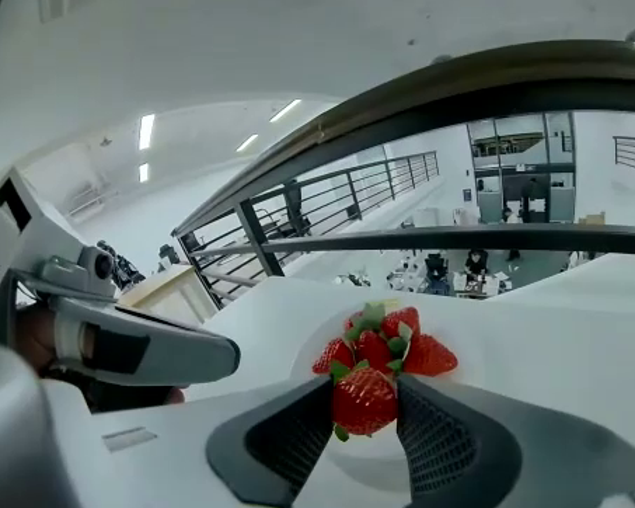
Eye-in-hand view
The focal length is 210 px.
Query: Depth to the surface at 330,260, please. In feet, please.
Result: About 10.2 ft
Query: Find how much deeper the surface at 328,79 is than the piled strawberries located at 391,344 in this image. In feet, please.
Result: About 8.6 ft
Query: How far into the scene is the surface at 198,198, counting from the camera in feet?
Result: About 22.2 ft
